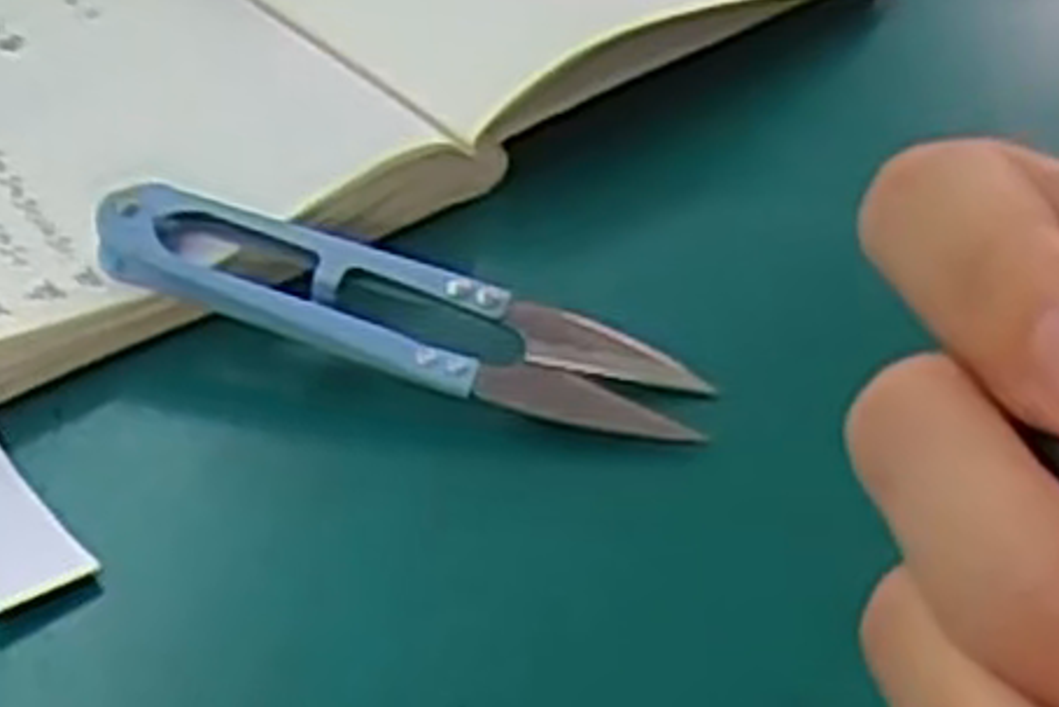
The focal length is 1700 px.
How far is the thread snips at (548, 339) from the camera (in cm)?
28.2
